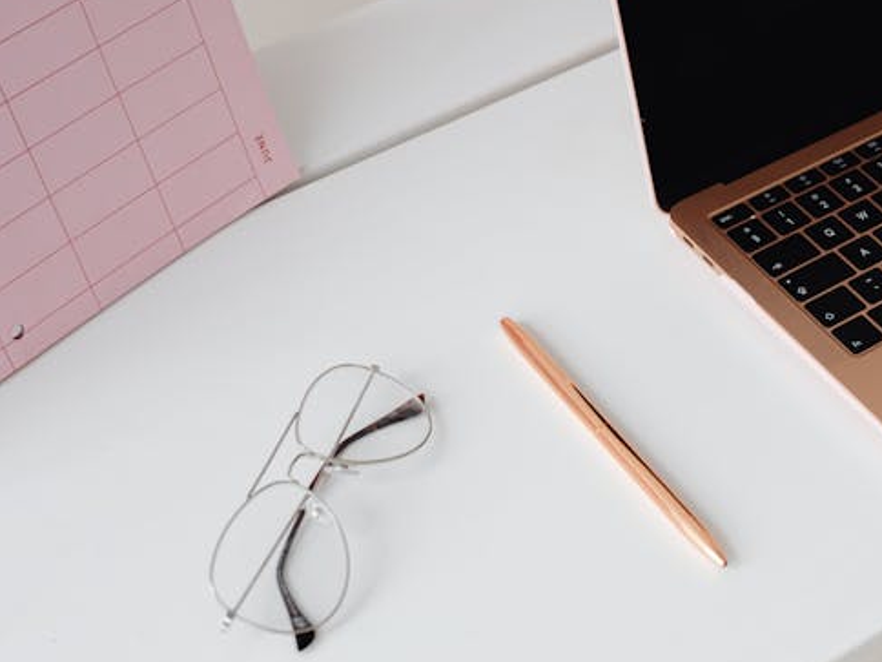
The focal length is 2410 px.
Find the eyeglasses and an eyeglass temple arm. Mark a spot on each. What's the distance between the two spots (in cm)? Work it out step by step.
Eyeglasses: pixel (294, 515), depth: about 100.2 cm
Eyeglass temple arm: pixel (299, 515), depth: about 100.1 cm
Difference across the image: about 0.2 cm
Depth difference = 100.2 - 100.1 = 0.1 cm
Straight-line distance = sqrt(difference across the image^2 + depth difference^2) = sqrt(0.2^2 + 0.1^2) = 0.2 cm
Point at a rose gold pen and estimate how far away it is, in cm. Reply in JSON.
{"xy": [615, 444], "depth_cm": 100.3}
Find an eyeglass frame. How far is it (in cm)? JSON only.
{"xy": [316, 498], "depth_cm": 100.5}
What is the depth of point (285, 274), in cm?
111.6
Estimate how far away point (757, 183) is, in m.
1.089
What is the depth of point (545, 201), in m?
1.133
